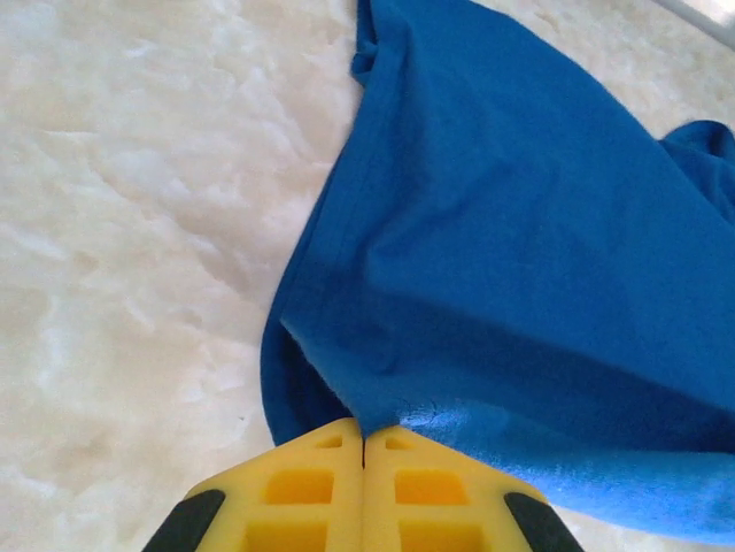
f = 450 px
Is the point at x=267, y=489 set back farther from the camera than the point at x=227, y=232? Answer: no
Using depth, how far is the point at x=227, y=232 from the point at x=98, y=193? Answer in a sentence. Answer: It comes to 2.5in.
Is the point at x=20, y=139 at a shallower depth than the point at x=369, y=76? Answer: yes
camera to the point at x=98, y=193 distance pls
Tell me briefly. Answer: 8.6in, roughly.
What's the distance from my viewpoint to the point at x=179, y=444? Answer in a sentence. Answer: I'd say 7.9in.
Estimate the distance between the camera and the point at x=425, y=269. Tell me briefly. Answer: Roughly 10.2in from the viewpoint.
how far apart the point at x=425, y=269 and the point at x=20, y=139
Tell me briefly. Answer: 8.4in or so.
